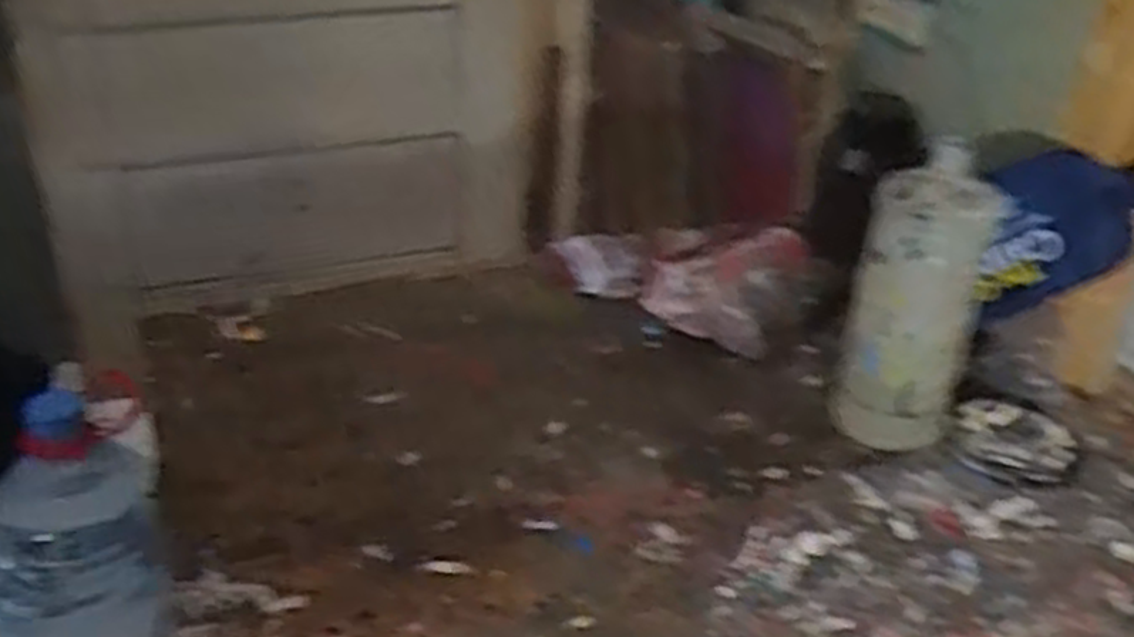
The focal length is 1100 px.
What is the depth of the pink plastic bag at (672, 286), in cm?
102.6
